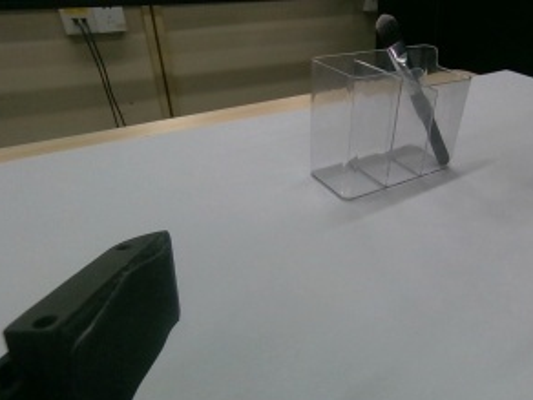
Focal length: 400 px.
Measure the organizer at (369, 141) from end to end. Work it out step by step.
Physical size ≈ 11.0 cm
Opposite edges: (390, 57), (390, 185)
Size in the image = 185 - 57 = 128 px
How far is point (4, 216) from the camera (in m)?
0.292
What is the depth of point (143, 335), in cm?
7.6
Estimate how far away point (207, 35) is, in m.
1.420
